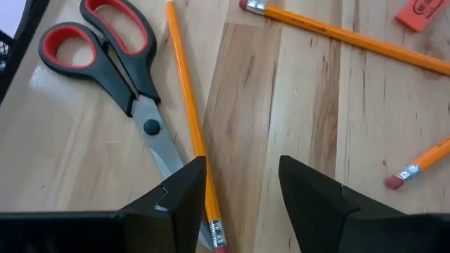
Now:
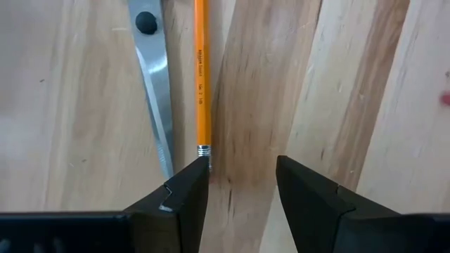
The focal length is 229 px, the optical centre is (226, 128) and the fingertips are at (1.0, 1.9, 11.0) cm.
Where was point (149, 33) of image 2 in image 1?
[154, 133]
